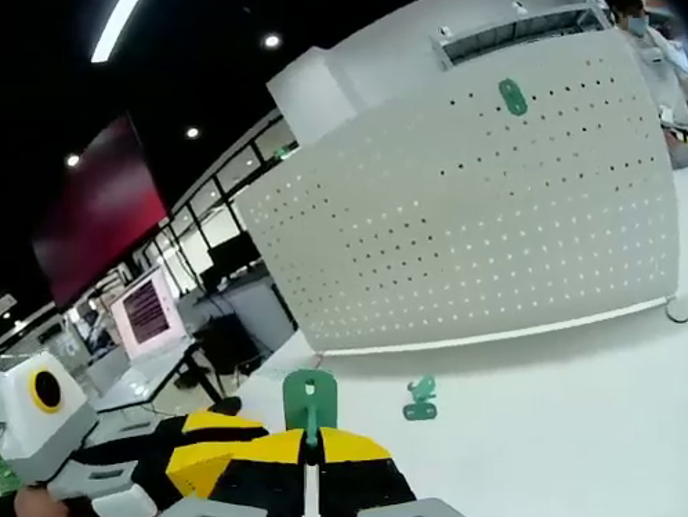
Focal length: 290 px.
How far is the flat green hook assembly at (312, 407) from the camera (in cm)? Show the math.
True size ≈ 2.5 cm
Endpoints: (283, 407), (337, 407)
Size in the image = 337 − 283 = 54 px
Depth = focal length × true size ÷ size in the image = 290 × 2.5 ÷ 54 = 13.4 cm
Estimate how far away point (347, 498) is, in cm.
6.0
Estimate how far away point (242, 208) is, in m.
0.534
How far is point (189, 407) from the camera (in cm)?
243.4
